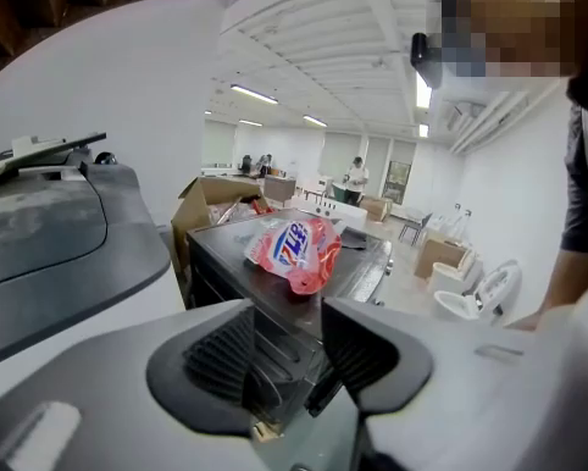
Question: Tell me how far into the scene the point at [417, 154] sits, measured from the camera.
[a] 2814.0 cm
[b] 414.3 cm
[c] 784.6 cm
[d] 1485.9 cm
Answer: b

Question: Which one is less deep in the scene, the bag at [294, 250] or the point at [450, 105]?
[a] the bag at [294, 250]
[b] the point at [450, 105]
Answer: a

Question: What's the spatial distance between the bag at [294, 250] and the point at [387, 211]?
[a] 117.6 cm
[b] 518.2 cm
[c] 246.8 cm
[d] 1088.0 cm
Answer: b

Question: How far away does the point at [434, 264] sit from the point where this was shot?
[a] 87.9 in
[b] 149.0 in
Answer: a

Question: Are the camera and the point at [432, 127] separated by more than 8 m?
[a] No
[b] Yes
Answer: a

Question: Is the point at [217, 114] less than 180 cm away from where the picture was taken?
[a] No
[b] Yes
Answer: a

